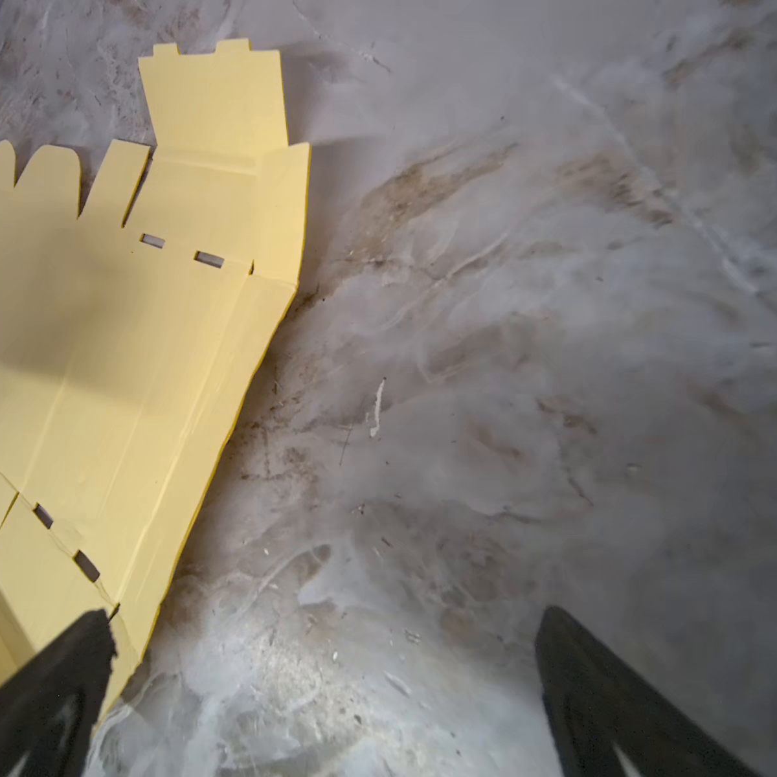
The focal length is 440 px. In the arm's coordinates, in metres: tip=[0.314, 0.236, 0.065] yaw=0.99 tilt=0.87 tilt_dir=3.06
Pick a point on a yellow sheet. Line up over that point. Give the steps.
Yellow sheet: at (107, 357)
Where the gripper would land: (398, 594)
Gap right in the picture ~ -0.146 m
Gap up in the picture ~ 0.095 m
Picture right, in the arm's axes = (cos(yaw), sin(yaw)) = (cos(0.99), sin(0.99)) = (0.549, 0.836)
Picture up, in the arm's axes = (-sin(yaw), cos(yaw)) = (-0.836, 0.549)
Move = gap right * picture right + gap up * picture up = -0.146 * (0.549, 0.836) + 0.095 * (-0.836, 0.549) = (-0.160, -0.070) m
Target = tip + move = (0.314, 0.236) + (-0.160, -0.070) = (0.154, 0.166) m
Length of the move = sqrt((-0.160)**2 + (-0.070)**2) = 0.175 m
Lined up to begin with (within 0.02 m)? 0.175 >= 0.02, so no
